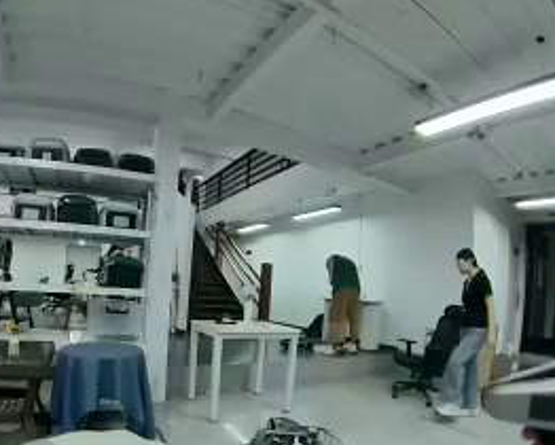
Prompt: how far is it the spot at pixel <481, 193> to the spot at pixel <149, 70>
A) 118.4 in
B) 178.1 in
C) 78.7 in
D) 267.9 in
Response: B)

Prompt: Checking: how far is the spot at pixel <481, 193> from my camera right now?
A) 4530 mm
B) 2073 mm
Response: A)

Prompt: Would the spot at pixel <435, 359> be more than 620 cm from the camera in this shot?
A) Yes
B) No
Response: B)

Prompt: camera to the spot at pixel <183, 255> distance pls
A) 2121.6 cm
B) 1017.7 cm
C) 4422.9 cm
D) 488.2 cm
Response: D)

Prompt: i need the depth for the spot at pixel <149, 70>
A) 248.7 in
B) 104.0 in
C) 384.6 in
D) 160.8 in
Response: B)

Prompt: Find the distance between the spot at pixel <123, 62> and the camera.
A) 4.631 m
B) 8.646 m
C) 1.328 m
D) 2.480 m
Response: D)

